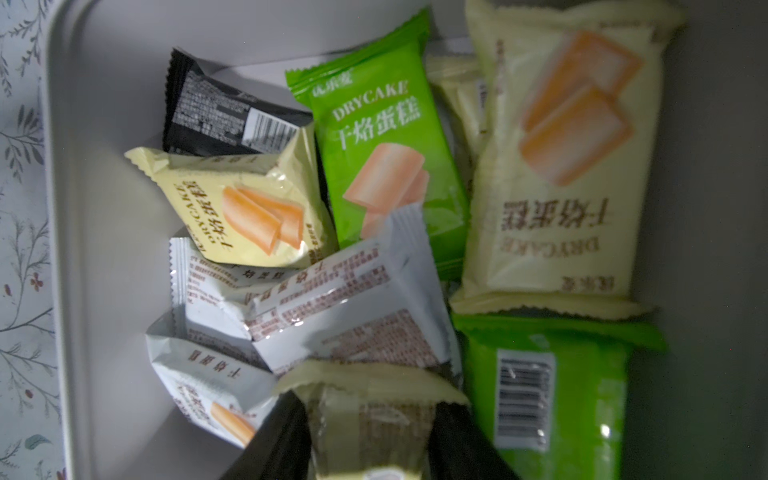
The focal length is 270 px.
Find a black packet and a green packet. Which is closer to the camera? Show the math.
Black packet: at (220, 121), depth ≈ 11.3 cm
Green packet: at (388, 161), depth ≈ 9.1 cm
Depths: 9.1 < 11.3
Answer: green packet
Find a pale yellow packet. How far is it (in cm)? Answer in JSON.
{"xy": [572, 65], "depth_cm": 6.5}
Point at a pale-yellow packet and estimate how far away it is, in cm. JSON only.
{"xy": [454, 75], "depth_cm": 8.8}
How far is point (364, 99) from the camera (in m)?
0.09
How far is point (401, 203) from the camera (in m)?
0.09
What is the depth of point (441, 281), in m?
0.09
